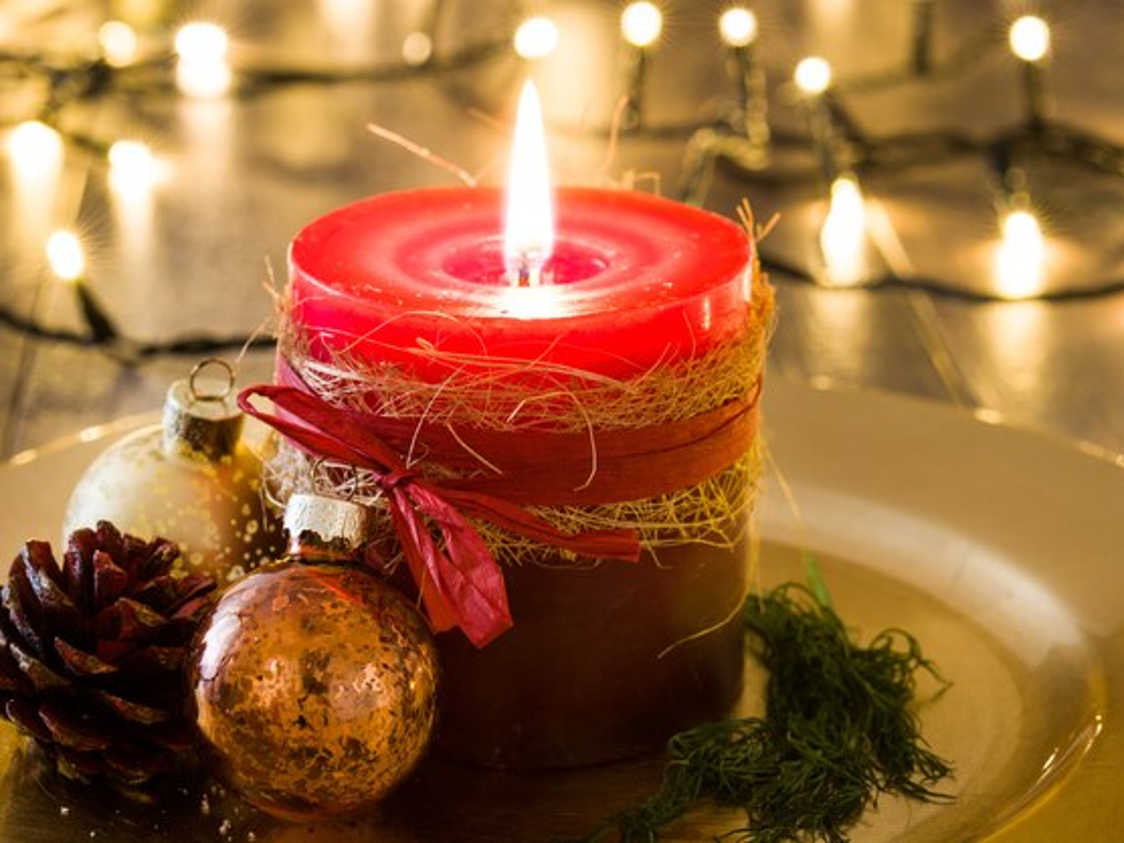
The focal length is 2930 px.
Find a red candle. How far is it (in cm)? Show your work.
Position in the image: (544, 338)
Endpoints: (465, 193), (647, 744)
Size in pixels = √((647 - 465)² + (744 - 193)²) = 580 px
Actual size ≈ 8.5 cm
Distance from the camera = focal length · actual size / size in pixels = 2930 · 8.5 / 580 = 42.9 cm
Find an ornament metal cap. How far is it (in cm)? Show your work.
Position in the image: (203, 415)
Endpoints: (193, 455), (211, 358)
Size in pixels = √((211 - 193)² + (455 - 358)²) = 99 px
Actual size ≈ 1.5 cm
Distance from the camera = focal length · actual size / size in pixels = 2930 · 1.5 / 99 = 44.4 cm
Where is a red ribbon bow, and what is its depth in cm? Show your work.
Position in the image: (427, 508)
Endpoints: (245, 391), (633, 560)
Size in pixels = √((633 - 245)² + (560 - 391)²) = 423 px
Actual size ≈ 6.0 cm
Distance from the camera = focal length · actual size / size in pixels = 2930 · 6.0 / 423 = 41.6 cm
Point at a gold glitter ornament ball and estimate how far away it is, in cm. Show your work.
Position in the image: (314, 688)
Endpoints: (304, 563), (322, 817)
Size in pixels = √((322 - 304)² + (817 - 563)²) = 255 px
Actual size ≈ 3.5 cm
Distance from the camera = focal length · actual size / size in pixels = 2930 · 3.5 / 255 = 40.2 cm
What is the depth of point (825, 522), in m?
0.512
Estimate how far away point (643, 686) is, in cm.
43.9
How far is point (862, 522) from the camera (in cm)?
51.1
